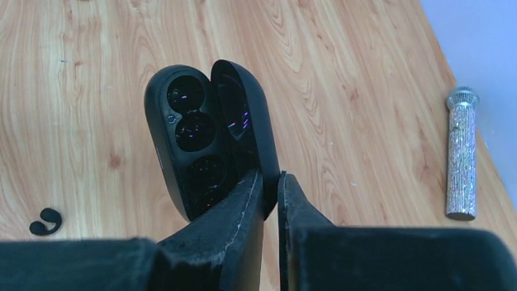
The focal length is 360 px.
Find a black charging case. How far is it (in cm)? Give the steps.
Pixel: (207, 116)
Edge pixels: (157, 153), (271, 131)
Size in pixels = √((271 − 157)² + (153 − 131)²) = 116 px
Physical size ≈ 4.5 cm
Distance from the camera = focal length × physical size ÷ size in pixels = 360 × 4.5 ÷ 116 = 14.0 cm
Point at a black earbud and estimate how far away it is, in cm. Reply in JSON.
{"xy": [49, 215], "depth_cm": 34.2}
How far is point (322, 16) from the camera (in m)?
0.600
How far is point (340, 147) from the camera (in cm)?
50.9
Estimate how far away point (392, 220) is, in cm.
49.3
